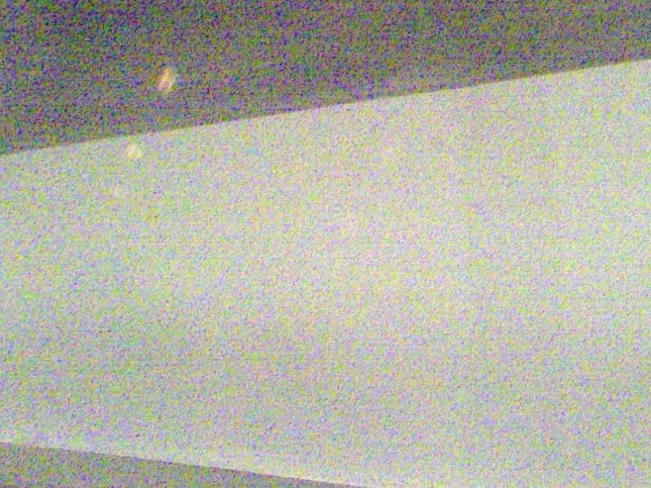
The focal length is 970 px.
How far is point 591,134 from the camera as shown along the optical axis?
6.59 metres

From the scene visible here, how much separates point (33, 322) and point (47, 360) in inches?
20.7

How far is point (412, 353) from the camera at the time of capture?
305 inches

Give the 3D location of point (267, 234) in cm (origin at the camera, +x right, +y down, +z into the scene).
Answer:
(-48, -8, 892)

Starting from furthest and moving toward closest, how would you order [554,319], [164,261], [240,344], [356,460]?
1. [164,261]
2. [240,344]
3. [356,460]
4. [554,319]

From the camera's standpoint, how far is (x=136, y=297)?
10175 millimetres

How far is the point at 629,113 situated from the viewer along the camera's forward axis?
20.8ft

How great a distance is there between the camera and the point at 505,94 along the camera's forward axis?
6.99 m

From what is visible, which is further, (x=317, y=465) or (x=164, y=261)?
(x=164, y=261)

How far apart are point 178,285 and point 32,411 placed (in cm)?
246

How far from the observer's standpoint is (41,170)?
36.0 ft

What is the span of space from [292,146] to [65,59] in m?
2.77

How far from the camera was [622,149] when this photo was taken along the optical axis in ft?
21.1

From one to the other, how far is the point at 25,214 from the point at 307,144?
4256 millimetres

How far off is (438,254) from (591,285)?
138 centimetres

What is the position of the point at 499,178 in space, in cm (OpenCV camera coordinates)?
(130, -47, 717)

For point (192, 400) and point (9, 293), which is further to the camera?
point (9, 293)

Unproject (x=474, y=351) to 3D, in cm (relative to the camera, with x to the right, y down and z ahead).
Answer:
(113, 79, 733)

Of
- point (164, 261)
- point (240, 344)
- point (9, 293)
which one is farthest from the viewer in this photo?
point (9, 293)

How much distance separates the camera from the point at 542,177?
6.92m

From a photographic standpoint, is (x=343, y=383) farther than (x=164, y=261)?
No

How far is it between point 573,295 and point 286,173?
2.95 meters

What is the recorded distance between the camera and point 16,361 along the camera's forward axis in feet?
37.6
